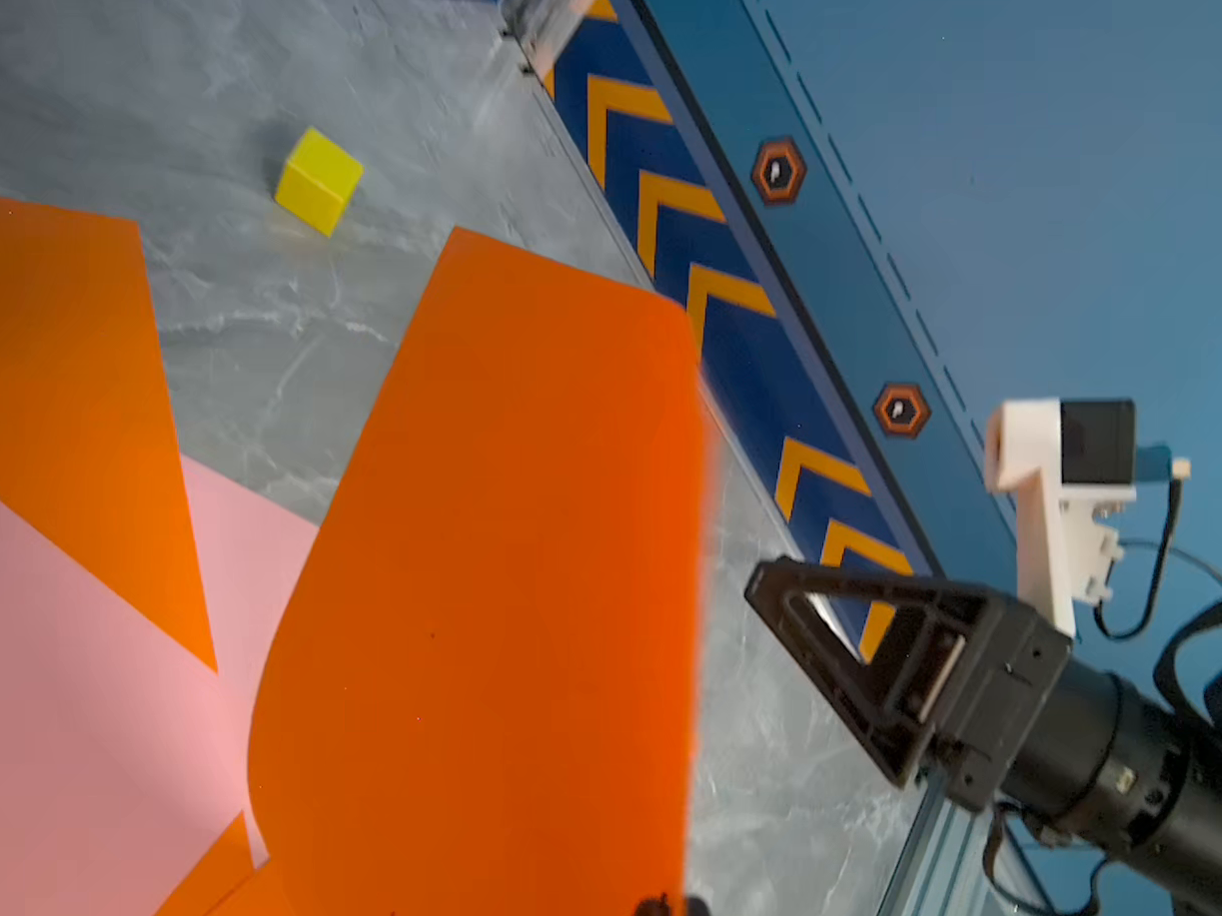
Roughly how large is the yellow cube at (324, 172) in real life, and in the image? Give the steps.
True size ≈ 4.0 cm
Endpoints: (296, 215), (341, 148)
Size in pixels = √((341 − 296)² + (215 − 148)²) = 81 px
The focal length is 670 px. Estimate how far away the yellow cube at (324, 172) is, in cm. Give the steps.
Distance from the camera = focal length × true size ÷ size in pixels = 670 × 4.0 ÷ 81 = 33.1 cm
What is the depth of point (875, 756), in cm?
22.0
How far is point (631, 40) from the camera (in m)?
0.534
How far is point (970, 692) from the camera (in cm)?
20.9
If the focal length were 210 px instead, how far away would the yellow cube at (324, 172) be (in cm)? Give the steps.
Distance from the camera = focal length × true size ÷ size in pixels = 210 × 4.0 ÷ 81 = 10.4 cm
